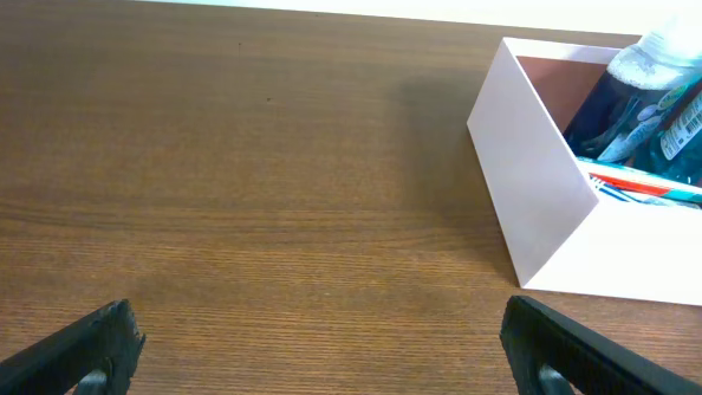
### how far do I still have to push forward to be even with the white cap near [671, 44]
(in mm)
223 mm

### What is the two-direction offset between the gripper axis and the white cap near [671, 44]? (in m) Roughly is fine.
0.25 m to the right, 0.04 m up

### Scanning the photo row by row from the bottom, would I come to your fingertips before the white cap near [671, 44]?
yes

